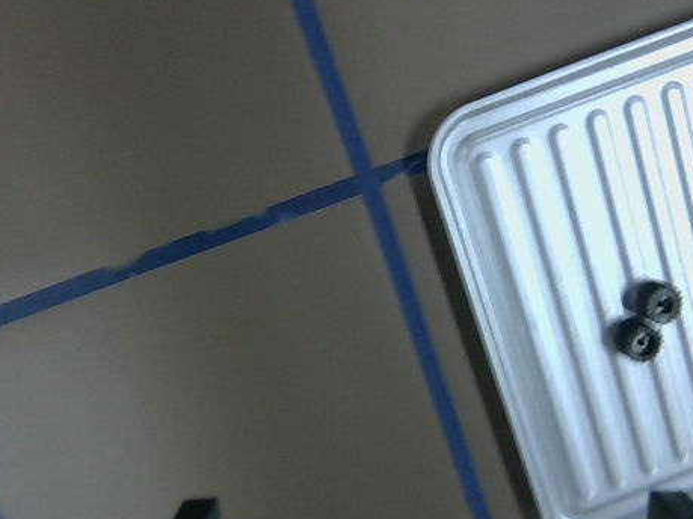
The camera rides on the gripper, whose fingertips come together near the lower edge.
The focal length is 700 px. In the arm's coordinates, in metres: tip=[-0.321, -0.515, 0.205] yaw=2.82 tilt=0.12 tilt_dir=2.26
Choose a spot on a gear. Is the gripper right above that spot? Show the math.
Gear: pixel (640, 338)
Spot straight below the gripper: (363, 307)
Gap right in the picture ≈ 0.146 m
Gap up in the picture ≈ -0.022 m
Picture right, in the arm's axes = (cos(yaw), sin(yaw)) = (cos(2.82), sin(2.82)) = (-0.949, 0.316)
Picture up, in the arm's axes = (-sin(yaw), cos(yaw)) = (-0.316, -0.949)
Move = gap right × picture right + gap up × picture up = 0.146 × (-0.949, 0.316) + (-0.022) × (-0.316, -0.949) = (-0.132, 0.067) m
Goal = tip + move = (-0.321, -0.515) + (-0.132, 0.067) = (-0.453, -0.448) m
Distance to move = √((-0.132)² + 0.067²) = 0.148 m
Lined up (within 0.02 m)? 0.148 ≥ 0.02, so no
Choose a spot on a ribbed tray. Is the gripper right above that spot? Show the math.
Ribbed tray: pixel (524, 196)
Spot straight below the gripper: (363, 307)
Gap right in the picture ≈ 0.082 m
Gap up in the picture ≈ 0.055 m
Picture right, in the arm's axes = (cos(yaw), sin(yaw)) = (cos(2.82), sin(2.82)) = (-0.949, 0.316)
Picture up, in the arm's axes = (-sin(yaw), cos(yaw)) = (-0.316, -0.949)
Move = gap right × picture right + gap up × picture up = 0.082 × (-0.949, 0.316) + 0.055 × (-0.316, -0.949) = (-0.095, -0.026) m
Goal = tip + move = (-0.321, -0.515) + (-0.095, -0.026) = (-0.416, -0.541) m
Distance to move = √((-0.095)² + (-0.026)²) = 0.098 m
Lined up (within 0.02 m)? 0.098 ≥ 0.02, so no
